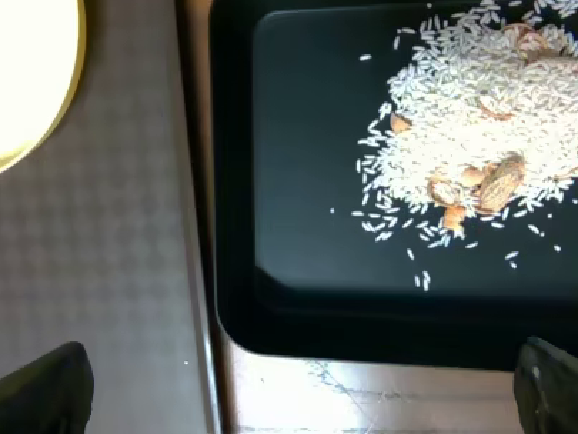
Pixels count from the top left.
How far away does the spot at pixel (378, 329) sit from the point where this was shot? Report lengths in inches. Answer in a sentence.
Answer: That's 9.9 in.
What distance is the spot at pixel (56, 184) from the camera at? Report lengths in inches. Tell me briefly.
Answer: Approximately 11.2 in.
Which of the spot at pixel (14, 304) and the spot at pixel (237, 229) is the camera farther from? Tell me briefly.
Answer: Looks like the spot at pixel (14, 304).
